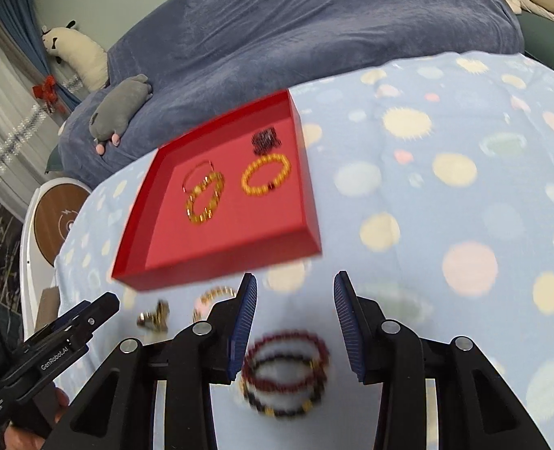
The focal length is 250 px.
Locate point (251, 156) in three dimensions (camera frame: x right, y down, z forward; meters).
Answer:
(-0.036, -0.095, 0.338)

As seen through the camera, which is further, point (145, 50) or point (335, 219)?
point (145, 50)

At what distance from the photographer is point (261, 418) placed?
15.3 cm

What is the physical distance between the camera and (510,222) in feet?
0.478

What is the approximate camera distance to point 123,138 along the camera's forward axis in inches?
37.96

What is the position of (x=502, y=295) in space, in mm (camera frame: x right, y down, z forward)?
(166, 54, 124)

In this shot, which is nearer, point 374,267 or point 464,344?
point 464,344

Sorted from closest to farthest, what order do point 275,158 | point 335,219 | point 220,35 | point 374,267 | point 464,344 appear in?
point 464,344
point 374,267
point 335,219
point 275,158
point 220,35

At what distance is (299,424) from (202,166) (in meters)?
0.358

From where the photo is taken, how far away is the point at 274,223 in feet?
0.831

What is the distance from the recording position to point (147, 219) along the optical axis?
13.04 inches

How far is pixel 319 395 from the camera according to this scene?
14.9 centimetres

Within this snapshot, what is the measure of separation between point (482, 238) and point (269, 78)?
805mm

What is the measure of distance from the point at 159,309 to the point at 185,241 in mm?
91

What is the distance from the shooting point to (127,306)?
281mm

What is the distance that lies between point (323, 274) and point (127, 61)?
1.732m

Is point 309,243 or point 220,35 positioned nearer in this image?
point 309,243

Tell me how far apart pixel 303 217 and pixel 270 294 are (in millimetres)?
78

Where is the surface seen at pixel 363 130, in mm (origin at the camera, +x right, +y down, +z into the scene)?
(105, -116, 279)

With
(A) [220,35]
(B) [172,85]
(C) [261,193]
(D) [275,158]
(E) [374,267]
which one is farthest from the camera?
(B) [172,85]

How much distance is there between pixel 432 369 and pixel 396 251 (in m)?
0.135

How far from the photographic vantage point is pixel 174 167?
41.6 cm

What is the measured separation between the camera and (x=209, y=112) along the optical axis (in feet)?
2.746
